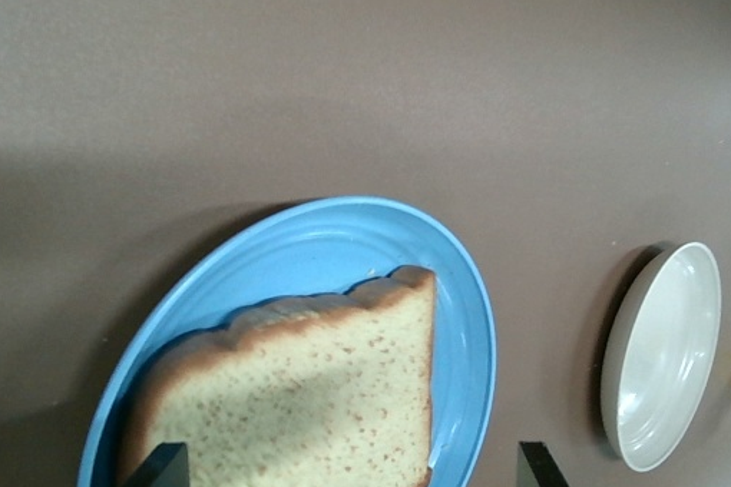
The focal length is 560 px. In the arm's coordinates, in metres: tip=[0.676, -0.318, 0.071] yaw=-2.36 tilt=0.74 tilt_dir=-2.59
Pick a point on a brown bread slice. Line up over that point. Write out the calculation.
Brown bread slice: at (300, 426)
Spot straight below the gripper: (261, 386)
Gap right in the image ≈ 0.014 m
Gap up in the image ≈ -0.023 m
Image right, in the arm's axes = (cos(yaw), sin(yaw)) = (cos(-2.36), sin(-2.36)) = (-0.710, -0.704)
Image up, in the arm's axes = (-sin(yaw), cos(yaw)) = (0.704, -0.710)
Move = gap right × image right + gap up × image up = 0.014 × (-0.710, -0.704) + (-0.023) × (0.704, -0.710) = (-0.026, 0.006) m
Goal = tip + move = (0.676, -0.318) + (-0.026, 0.006) = (0.650, -0.312) m
Length of the move = √((-0.026)² + 0.006²) = 0.027 m
Lined up already (within 0.02 m)? 0.027 ≥ 0.02, so no
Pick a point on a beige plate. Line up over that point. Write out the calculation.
Beige plate: at (662, 357)
Spot straight below the gripper: (261, 386)
Gap right in the image ≈ 0.408 m
Gap up in the image ≈ -0.127 m, ignoring height (the point only appears above the landing spot because of the viewpoint)
Image right, in the arm's axes = (cos(yaw), sin(yaw)) = (cos(-2.36), sin(-2.36)) = (-0.710, -0.704)
Image up, in the arm's axes = (-sin(yaw), cos(yaw)) = (0.704, -0.710)
Move = gap right × image right + gap up × image up = 0.408 × (-0.710, -0.704) + (-0.127) × (0.704, -0.710) = (-0.379, -0.197) m
Goal = tip + move = (0.676, -0.318) + (-0.379, -0.197) = (0.297, -0.515) m
Length of the move = √((-0.379)² + (-0.197)²) = 0.427 m
Lined up already (within 0.02 m)? 0.427 ≥ 0.02, so no
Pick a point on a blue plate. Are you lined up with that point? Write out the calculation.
Blue plate: at (343, 245)
Spot straight below the gripper: (261, 386)
Gap right in the image ≈ 0.050 m
Gap up in the image ≈ 0.042 m
Image right, in the arm's axes = (cos(yaw), sin(yaw)) = (cos(-2.36), sin(-2.36)) = (-0.710, -0.704)
Image up, in the arm's axes = (-sin(yaw), cos(yaw)) = (0.704, -0.710)
Move = gap right × image right + gap up × image up = 0.050 × (-0.710, -0.704) + 0.042 × (0.704, -0.710) = (-0.006, -0.065) m
Goal = tip + move = (0.676, -0.318) + (-0.006, -0.065) = (0.670, -0.383) m
Length of the move = √((-0.006)² + (-0.065)²) = 0.065 m
Lined up (within 0.02 m)? 0.065 ≥ 0.02, so no
